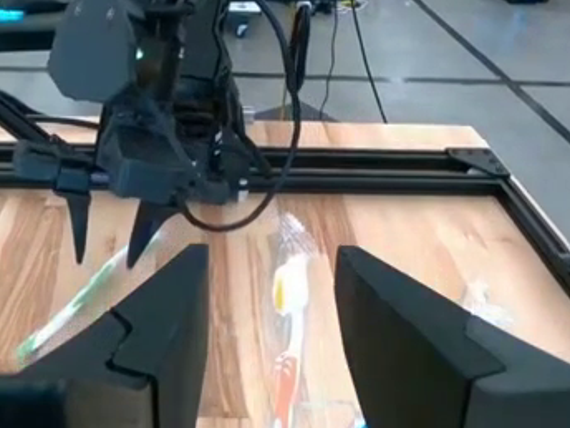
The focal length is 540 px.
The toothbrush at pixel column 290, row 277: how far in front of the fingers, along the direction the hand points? ~363 mm
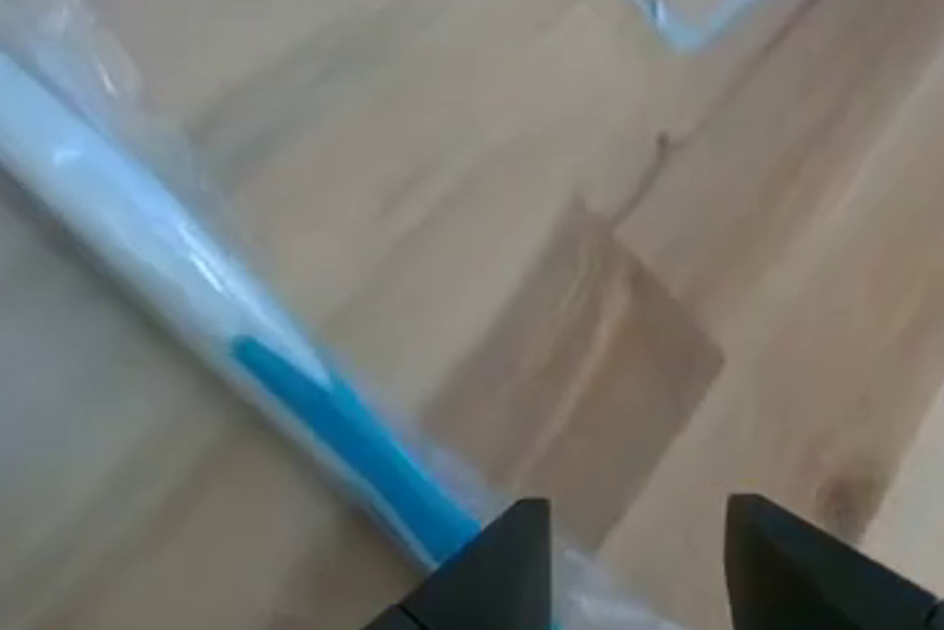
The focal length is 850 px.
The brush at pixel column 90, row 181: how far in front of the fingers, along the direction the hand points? ~13 mm
